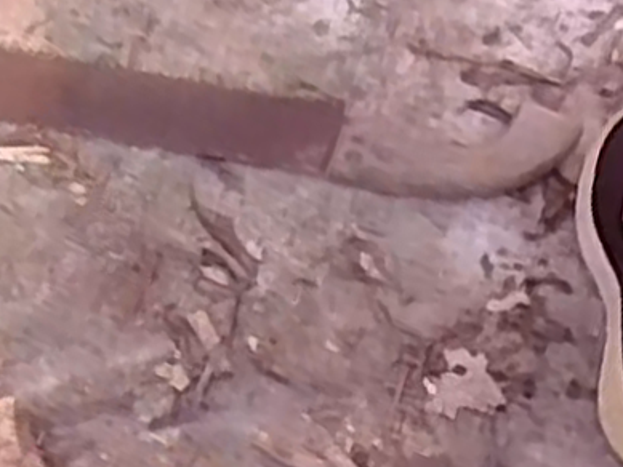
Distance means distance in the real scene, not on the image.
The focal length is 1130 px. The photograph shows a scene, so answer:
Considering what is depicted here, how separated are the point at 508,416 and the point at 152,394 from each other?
0.716 ft

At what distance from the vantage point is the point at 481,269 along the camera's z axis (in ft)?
2.486

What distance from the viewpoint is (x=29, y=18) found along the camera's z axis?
2.815 ft

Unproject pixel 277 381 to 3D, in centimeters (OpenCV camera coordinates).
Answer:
(-2.1, 9.2, 70.2)

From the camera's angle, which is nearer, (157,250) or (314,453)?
(314,453)

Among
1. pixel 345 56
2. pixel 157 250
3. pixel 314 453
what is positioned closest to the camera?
pixel 314 453

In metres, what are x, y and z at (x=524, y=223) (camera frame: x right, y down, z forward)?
(0.144, -0.007, 0.774)

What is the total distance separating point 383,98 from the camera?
832mm

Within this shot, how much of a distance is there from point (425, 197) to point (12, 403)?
1.003 ft

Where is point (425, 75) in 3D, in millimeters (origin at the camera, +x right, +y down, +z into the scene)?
(84, -116, 842)

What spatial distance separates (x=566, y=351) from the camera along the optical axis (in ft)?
2.382

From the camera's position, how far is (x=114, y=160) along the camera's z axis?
79.3 cm

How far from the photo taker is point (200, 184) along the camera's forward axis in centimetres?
78.5

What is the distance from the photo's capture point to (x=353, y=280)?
744 millimetres

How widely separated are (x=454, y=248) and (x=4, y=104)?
34.3 cm

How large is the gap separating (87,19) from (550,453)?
0.465 m

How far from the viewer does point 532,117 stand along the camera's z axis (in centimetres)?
80.0

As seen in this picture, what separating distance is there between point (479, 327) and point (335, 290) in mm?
95

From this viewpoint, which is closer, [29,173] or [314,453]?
[314,453]

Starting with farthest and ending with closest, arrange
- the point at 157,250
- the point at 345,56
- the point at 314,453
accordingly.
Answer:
the point at 345,56 → the point at 157,250 → the point at 314,453

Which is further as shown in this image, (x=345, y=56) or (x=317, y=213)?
(x=345, y=56)

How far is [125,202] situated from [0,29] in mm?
193

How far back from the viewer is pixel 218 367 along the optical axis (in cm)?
70.2
